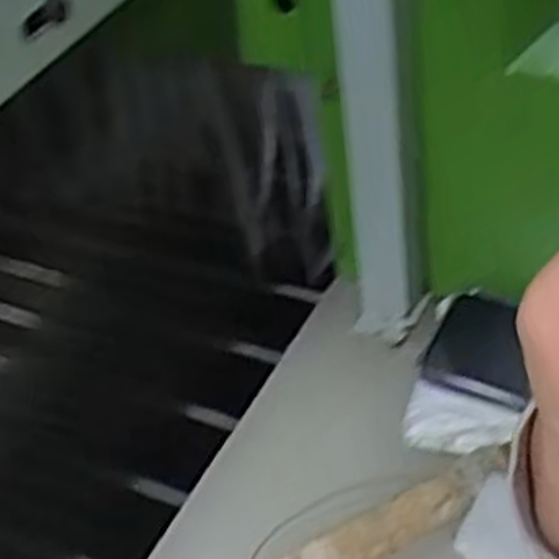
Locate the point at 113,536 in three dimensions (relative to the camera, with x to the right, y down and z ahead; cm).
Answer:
(-17.5, 27.1, 104.7)

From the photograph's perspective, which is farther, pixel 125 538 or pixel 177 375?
pixel 125 538

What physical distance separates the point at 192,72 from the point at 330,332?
0.598 feet

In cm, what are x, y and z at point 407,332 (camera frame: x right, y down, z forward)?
(8.0, 3.3, 62.1)

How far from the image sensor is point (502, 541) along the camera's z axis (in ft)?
1.586

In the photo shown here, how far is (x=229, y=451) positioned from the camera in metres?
0.562

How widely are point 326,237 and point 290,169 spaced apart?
5.8 centimetres

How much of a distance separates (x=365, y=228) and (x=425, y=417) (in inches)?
4.86

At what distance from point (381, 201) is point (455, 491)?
0.170 m

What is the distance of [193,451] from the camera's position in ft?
3.287

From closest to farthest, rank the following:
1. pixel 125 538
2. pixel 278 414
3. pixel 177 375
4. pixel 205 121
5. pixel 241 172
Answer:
pixel 278 414 → pixel 205 121 → pixel 241 172 → pixel 177 375 → pixel 125 538

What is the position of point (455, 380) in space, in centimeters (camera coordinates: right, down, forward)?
(9.8, 5.6, 55.5)

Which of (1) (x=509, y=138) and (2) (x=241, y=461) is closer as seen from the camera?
(2) (x=241, y=461)

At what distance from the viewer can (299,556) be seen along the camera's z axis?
1.636 ft

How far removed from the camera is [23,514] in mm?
999

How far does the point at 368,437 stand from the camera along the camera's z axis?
55.3 cm

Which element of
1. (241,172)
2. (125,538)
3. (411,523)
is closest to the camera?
(411,523)

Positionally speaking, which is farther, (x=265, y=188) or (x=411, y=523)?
(x=265, y=188)

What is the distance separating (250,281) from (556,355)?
624 mm

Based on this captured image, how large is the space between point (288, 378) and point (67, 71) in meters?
0.234

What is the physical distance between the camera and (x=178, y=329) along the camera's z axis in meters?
0.808

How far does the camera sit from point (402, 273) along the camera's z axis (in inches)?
24.05

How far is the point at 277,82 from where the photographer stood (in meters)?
0.628
